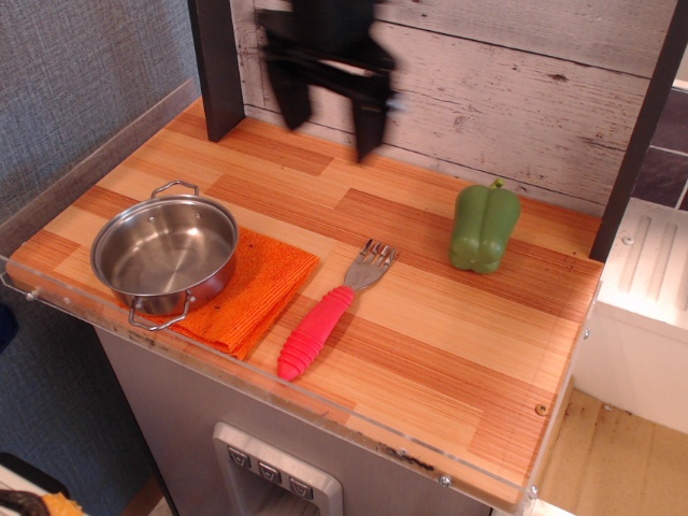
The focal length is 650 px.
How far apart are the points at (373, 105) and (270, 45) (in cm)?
8.1
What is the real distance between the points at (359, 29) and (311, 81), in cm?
4.2
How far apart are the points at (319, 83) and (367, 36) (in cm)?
3.9
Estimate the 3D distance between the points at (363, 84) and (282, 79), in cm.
6.5
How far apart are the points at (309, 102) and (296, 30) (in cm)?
7.1
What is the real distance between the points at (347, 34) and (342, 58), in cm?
1.9
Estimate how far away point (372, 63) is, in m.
0.34
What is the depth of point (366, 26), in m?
0.36
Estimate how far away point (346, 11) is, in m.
0.35
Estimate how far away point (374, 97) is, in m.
0.35
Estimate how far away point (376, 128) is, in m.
0.38
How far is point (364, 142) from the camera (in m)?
0.37
